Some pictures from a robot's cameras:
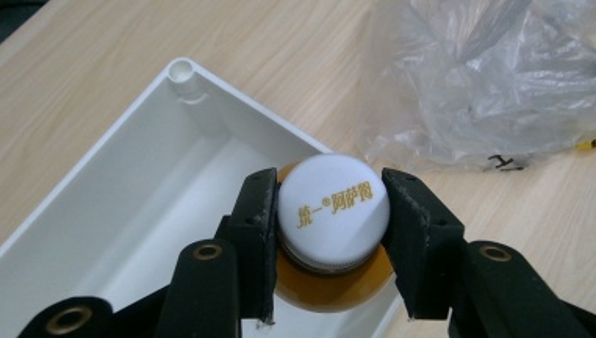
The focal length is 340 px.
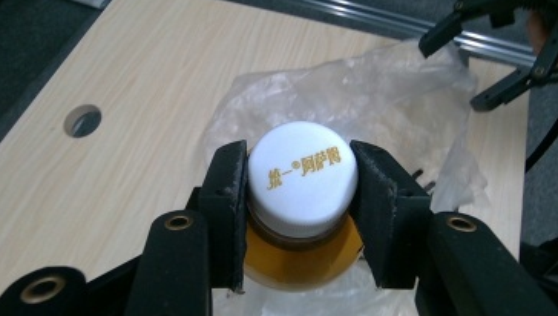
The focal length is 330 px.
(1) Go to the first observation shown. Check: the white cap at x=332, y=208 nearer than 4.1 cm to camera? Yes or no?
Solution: no
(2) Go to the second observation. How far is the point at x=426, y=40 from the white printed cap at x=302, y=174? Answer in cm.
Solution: approx. 26.8 cm
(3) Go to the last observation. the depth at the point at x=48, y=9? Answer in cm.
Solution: approx. 149.1 cm
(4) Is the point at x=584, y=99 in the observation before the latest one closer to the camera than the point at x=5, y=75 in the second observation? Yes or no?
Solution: yes
